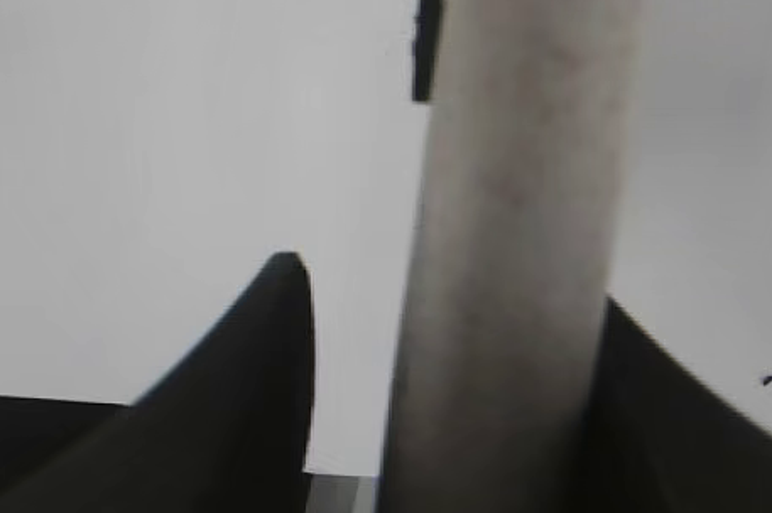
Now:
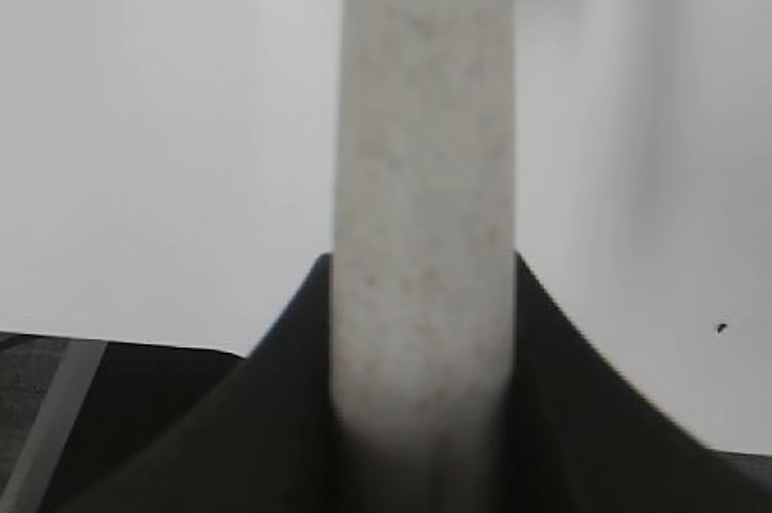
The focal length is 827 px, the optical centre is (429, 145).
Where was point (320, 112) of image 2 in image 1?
[252, 117]
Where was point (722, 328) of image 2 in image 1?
[768, 380]
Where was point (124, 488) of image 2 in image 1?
on the gripper
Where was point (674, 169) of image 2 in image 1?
[738, 197]
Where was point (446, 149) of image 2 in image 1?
moved
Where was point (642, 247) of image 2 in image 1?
[684, 287]
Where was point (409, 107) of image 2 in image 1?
moved
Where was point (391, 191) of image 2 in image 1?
moved
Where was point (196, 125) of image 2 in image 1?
[73, 132]
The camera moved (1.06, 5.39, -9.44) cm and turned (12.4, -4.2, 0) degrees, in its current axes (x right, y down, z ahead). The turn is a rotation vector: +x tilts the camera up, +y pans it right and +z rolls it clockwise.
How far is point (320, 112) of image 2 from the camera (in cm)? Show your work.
In image 1: (252, 117)
Lens distortion: small
Without the rotation = (252, 117) rotated by (-12.4, 4.2, 0) degrees = (312, 297)
Disparity in y = 297 − 112 = 185 px
Pixels from centre = 297 − 145 = 152 px
Depth = (focal length × move down − pixels from centre × move ahead) / disparity = (827 × 5.39 − 152 × (-9.44)) / 185 = (4457.53 − (-1434.88)) / 185 = 5892.41 / 185 = 31.9 cm
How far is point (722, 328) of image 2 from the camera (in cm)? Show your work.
In image 1: (768, 380)
Lens distortion: small
Without the rotation = (768, 380) rotated by (-12.4, 4.2, 0) degrees = (878, 603)
Disparity in y = 603 − 328 = 275 px
Pixels from centre = 603 − 145 = 458 px
Depth = (focal length × move down − pixels from centre × move ahead) / disparity = (827 × 5.39 − 458 × (-9.44)) / 275 = (4457.53 − (-4323.52)) / 275 = 8781.05 / 275 = 31.9 cm
